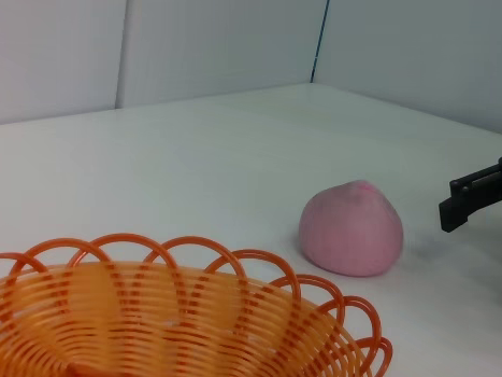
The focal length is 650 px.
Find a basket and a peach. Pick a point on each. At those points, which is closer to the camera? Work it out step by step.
Basket: pixel (149, 345), depth ≈ 28.3 cm
Peach: pixel (350, 229), depth ≈ 37.9 cm
Comparison: 28.3 < 37.9
Answer: basket
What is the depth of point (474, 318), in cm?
36.7
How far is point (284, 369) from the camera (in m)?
0.277
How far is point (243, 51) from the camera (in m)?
0.772
